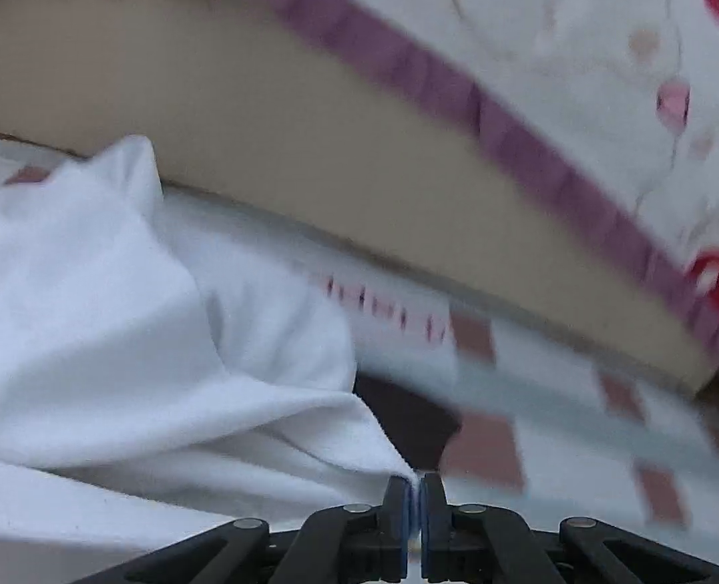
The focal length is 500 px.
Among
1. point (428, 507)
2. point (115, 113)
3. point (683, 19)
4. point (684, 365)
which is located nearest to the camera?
point (428, 507)

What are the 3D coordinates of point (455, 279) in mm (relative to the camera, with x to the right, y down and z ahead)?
(94, -13, 487)

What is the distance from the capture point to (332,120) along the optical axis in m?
0.409

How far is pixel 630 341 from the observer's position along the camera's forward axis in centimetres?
51.7

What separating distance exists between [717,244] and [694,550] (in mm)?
312

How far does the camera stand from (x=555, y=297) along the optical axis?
49.1 cm

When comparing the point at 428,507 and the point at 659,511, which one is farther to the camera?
the point at 659,511

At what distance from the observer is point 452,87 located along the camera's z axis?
37.8 centimetres

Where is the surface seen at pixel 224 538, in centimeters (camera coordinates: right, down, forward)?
(-2.5, 4.2, 7.9)

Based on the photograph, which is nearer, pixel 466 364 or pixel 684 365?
pixel 466 364

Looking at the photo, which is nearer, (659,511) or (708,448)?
(659,511)

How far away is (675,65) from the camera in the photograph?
0.338 m

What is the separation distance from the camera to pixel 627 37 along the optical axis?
0.334m

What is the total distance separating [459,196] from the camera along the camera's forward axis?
0.439 metres

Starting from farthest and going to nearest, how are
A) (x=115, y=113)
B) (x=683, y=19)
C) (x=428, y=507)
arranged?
1. (x=115, y=113)
2. (x=683, y=19)
3. (x=428, y=507)

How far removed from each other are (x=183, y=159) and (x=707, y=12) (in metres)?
0.491

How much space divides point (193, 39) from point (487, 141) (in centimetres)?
26.6

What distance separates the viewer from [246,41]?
1.221ft

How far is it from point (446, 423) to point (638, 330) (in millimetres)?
314

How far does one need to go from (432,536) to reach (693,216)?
1.514ft

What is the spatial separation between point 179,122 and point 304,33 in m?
0.137

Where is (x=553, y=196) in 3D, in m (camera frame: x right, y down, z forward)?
(0.168, -0.089, 0.412)

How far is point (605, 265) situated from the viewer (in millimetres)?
463
